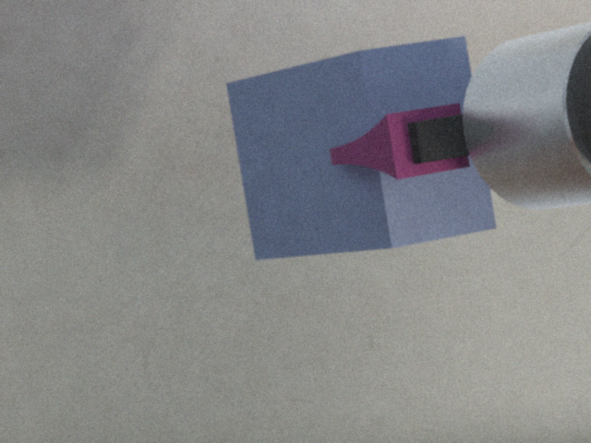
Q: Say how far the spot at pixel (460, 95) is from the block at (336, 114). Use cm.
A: around 4.9 cm
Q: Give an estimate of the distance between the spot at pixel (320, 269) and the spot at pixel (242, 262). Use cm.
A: around 4.2 cm
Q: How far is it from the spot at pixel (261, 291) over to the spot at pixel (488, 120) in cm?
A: around 40.2 cm
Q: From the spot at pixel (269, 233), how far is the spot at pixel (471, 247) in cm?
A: around 24.8 cm
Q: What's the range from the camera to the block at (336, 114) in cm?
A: around 86.5 cm
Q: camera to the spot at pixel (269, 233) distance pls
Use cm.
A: around 93.0 cm
